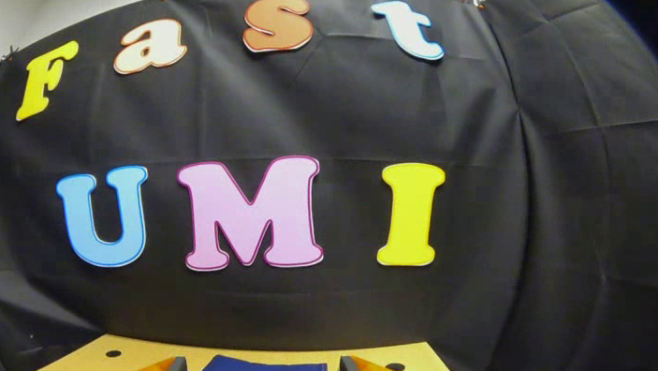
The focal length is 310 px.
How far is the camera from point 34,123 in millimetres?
548

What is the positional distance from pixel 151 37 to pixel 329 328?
0.97 m

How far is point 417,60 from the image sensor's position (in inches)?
25.32

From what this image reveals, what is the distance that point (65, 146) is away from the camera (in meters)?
0.57

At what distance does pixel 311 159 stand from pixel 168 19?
0.57 meters

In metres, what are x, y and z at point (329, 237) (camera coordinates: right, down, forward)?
(0.004, 0.128, 0.651)

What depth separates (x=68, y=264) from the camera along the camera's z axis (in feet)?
1.89

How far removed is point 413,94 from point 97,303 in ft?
3.42

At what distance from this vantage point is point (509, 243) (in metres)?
0.69

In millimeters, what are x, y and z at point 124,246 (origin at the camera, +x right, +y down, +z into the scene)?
(-497, 160, 596)

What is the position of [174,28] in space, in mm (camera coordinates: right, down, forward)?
(-347, -478, 597)

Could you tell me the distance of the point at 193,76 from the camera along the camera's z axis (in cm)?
60.2

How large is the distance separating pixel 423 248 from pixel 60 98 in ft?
3.54

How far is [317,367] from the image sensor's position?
23.34 inches

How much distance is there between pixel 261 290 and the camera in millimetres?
644

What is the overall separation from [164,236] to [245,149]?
301mm

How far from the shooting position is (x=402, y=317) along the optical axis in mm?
696

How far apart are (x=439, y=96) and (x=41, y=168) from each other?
1.07m
